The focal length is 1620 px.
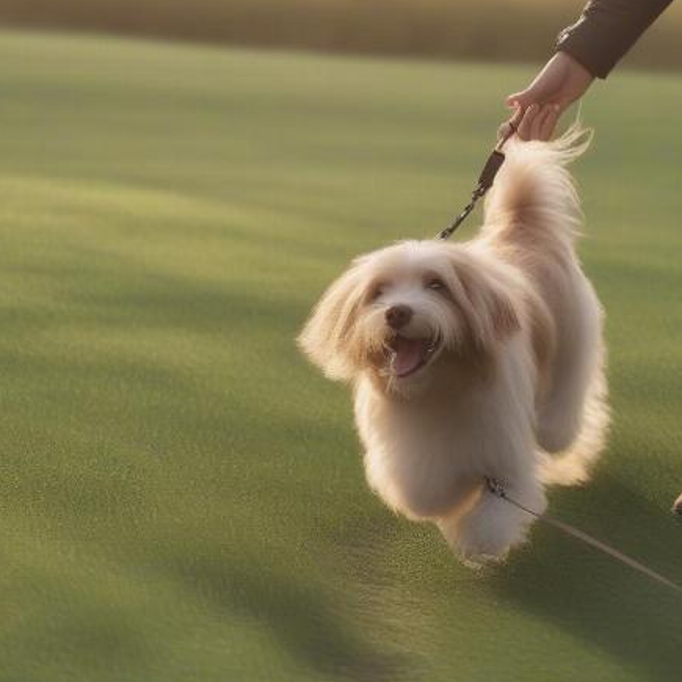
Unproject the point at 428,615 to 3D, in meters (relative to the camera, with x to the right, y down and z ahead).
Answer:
(0.12, 0.38, 2.23)

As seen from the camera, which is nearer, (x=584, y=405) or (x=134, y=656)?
(x=134, y=656)

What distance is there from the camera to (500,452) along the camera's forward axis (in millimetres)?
2544

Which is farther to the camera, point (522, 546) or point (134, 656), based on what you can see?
point (522, 546)

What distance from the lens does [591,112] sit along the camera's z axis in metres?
10.9

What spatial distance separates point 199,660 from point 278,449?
0.96m

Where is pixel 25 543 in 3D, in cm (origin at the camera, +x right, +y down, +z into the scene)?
(-47, 30, 241)

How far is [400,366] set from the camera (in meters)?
2.46

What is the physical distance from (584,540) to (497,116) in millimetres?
8302

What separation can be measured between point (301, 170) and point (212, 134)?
5.33 ft

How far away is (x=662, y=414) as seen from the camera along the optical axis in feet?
10.9

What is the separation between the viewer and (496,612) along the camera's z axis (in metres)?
2.24

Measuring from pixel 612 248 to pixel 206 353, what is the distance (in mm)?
2154

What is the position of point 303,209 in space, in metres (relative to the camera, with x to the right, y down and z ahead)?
(-0.14, -0.49, 6.09)

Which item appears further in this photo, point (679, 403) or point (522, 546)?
point (679, 403)

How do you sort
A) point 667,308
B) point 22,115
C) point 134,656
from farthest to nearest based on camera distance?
point 22,115 > point 667,308 > point 134,656

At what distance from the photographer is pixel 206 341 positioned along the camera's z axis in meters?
3.77

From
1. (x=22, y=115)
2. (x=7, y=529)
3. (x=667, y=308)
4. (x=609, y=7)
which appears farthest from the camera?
(x=22, y=115)

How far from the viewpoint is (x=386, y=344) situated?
2447mm

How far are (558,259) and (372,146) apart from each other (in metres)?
5.75

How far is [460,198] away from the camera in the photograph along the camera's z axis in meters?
6.76

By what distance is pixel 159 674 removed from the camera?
198 cm

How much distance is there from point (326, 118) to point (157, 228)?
4796 mm
